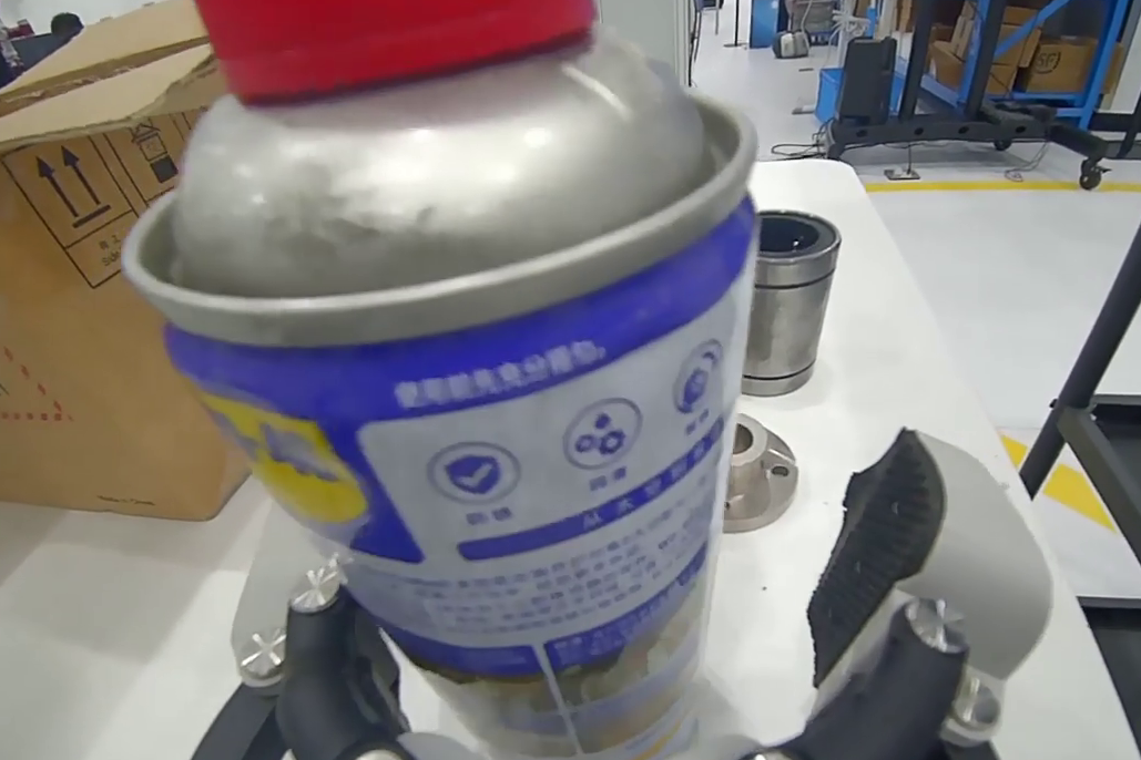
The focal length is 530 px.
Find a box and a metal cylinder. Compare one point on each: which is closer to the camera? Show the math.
Box: pixel (43, 386), depth ≈ 18.4 cm
Metal cylinder: pixel (797, 328), depth ≈ 22.9 cm
Compare the depths: 18.4 < 22.9
Closer: box
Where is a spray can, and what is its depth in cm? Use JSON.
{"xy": [447, 264], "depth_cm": 4.2}
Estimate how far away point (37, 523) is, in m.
0.244
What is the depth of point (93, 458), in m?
0.210
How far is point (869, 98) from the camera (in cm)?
215.8
